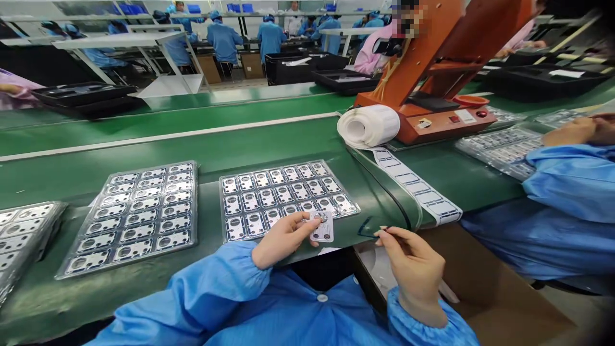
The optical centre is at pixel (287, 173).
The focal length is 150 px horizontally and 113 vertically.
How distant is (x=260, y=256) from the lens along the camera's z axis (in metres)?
0.217

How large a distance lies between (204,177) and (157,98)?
203.4 centimetres

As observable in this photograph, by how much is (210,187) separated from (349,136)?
51.2 cm

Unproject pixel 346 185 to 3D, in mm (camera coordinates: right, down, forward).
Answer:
(163, 43, 424)

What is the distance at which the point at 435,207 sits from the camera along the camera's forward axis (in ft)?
1.264

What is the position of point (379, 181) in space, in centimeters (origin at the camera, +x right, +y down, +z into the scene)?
(26.2, 2.6, 43.8)

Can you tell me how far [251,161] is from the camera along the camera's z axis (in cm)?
54.5

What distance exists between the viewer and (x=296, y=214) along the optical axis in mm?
269

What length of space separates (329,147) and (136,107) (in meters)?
1.018

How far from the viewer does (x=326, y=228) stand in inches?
10.30

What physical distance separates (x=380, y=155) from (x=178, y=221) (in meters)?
0.615

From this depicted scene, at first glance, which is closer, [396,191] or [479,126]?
[396,191]

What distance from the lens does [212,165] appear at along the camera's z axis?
1.807ft

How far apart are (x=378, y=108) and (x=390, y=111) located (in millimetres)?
39

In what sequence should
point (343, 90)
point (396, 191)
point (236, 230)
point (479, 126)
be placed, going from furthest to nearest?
1. point (343, 90)
2. point (479, 126)
3. point (396, 191)
4. point (236, 230)

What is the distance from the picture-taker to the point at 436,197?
1.343ft

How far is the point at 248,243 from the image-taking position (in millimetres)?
258

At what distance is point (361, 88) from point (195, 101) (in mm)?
1375

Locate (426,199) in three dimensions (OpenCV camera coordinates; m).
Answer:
(0.364, 0.087, 0.403)

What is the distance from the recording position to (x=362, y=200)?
396 millimetres

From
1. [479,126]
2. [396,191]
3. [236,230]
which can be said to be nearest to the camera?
[236,230]

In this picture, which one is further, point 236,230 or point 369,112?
point 369,112
